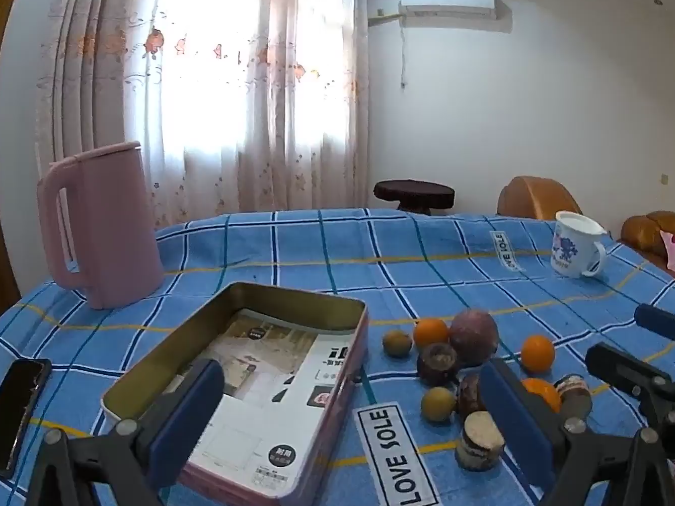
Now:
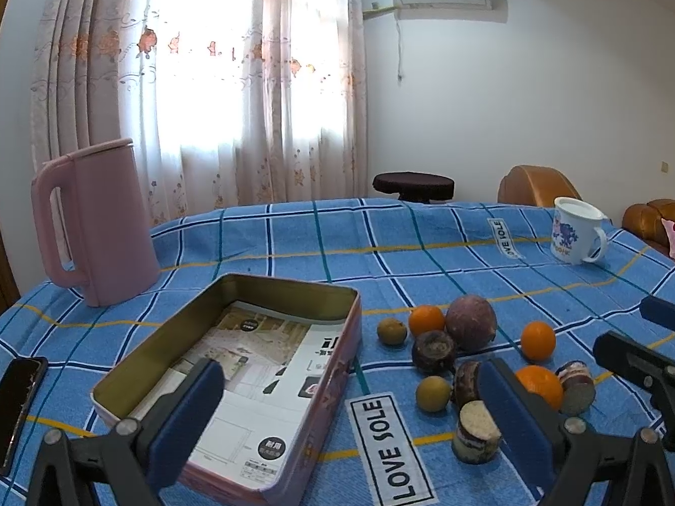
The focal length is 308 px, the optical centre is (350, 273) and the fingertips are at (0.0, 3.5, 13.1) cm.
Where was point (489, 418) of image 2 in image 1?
[493, 427]
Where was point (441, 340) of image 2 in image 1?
[445, 352]
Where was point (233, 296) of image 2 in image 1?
[241, 303]
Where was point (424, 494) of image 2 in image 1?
[429, 500]
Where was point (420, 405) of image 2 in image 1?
[425, 414]
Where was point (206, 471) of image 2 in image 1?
[217, 476]
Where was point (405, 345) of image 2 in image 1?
[410, 356]
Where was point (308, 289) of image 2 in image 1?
[315, 300]
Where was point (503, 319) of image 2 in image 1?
[504, 332]
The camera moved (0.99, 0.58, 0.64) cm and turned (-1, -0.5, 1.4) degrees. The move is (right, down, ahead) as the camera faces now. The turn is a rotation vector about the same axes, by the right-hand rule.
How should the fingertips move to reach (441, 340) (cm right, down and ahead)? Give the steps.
Same point in image 1: (445, 352)
Lens distortion: small
Corrected for the turn = (445, 352) rotated by (1, 0.5, -1.4) degrees = (449, 344)
Disparity in x = 449 - 441 = 8 px, too small to triangulate
Estimated depth ≈ 24.3 cm
Right of the camera ≈ 7.5 cm
Down from the camera ≈ 5.6 cm
Offset = (right, down, depth) - fingertips = (7.5, 5.6, 24.3) - (0.0, 3.5, 13.1) = (7.5, 2.1, 11.2) cm
Between the fingers? no
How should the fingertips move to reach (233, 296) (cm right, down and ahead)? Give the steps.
Same point in image 1: (241, 303)
Lens distortion: small
Corrected for the turn = (241, 303) rotated by (1, 0.5, -1.4) degrees = (245, 300)
Disparity in x = 245 - 233 = 12 px
Pixels from centre = 245 - 350 = -105 px
Depth = (focal length * move right - pixels from centre * move ahead) / disparity = (308 * 0.99 - (-105) * 0.64) / 12 = (304.92 - (-67.2)) / 12 = 372.12 / 12 = 31.0 cm
Right of the camera ≈ -12.3 cm
Down from the camera ≈ 2.4 cm
Offset = (right, down, depth) - fingertips = (-12.3, 2.4, 31.0) - (0.0, 3.5, 13.1) = (-12.3, -1.1, 17.9) cm
Between the fingers? no
